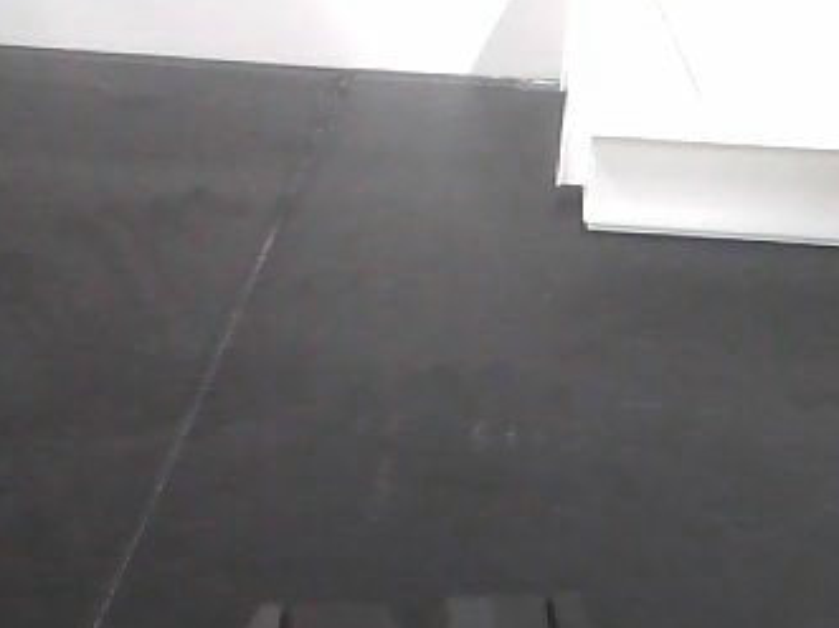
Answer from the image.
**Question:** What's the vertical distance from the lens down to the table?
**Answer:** 23.8 centimeters

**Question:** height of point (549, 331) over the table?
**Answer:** 0.0 centimeters

